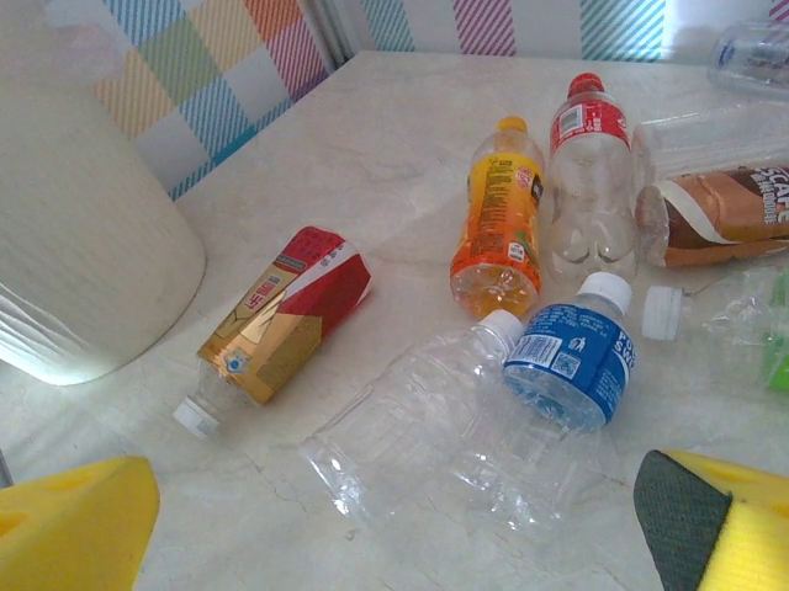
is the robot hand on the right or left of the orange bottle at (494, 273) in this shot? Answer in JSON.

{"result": "left"}

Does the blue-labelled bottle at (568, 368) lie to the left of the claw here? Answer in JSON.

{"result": false}

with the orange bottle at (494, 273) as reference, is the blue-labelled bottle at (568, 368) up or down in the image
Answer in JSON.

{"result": "down"}

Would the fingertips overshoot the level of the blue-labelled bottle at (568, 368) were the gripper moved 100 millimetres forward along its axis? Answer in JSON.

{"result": false}

